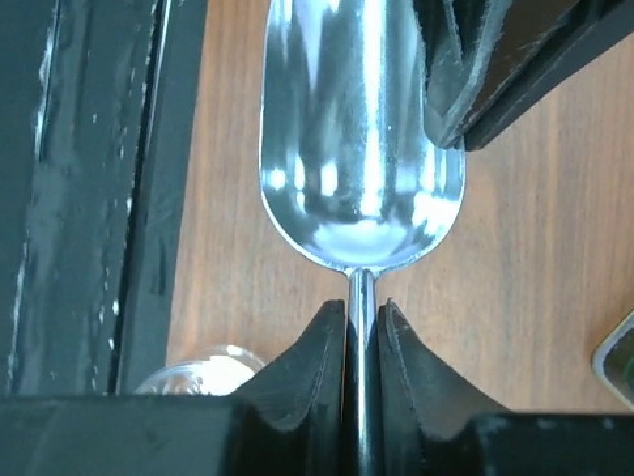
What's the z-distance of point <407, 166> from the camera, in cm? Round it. I'd say 14 cm.
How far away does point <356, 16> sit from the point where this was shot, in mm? It's about 141 mm away.
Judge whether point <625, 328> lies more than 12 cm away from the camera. Yes.
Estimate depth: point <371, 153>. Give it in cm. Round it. Approximately 14 cm.
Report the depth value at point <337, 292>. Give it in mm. I'd estimate 329 mm.
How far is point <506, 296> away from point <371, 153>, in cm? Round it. They're about 22 cm apart.
